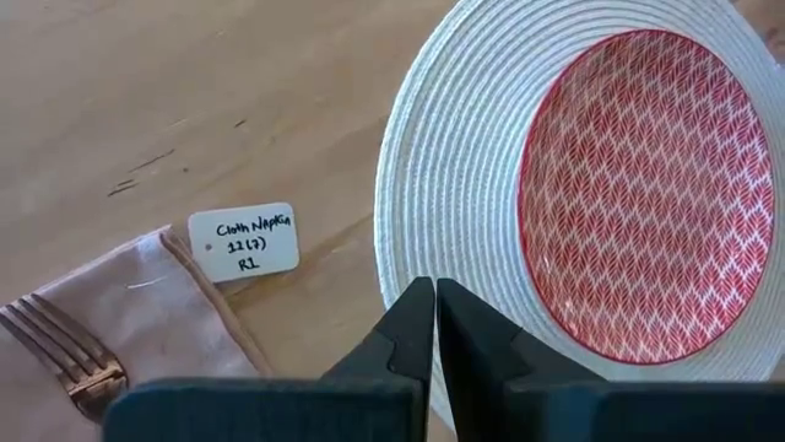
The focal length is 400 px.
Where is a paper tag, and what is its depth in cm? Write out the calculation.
Location: (243, 241)
Edges: (192, 249), (297, 233)
Size in the image = sqrt((297 - 192)**2 + (249 - 233)**2) = 106 px
Physical size ~ 5.2 cm
Depth = focal length * physical size / size in the image = 400 * 5.2 / 106 = 19.6 cm
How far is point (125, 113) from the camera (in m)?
0.188
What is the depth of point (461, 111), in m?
0.237
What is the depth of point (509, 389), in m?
0.056
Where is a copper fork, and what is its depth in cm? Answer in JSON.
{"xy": [61, 350], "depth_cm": 18.3}
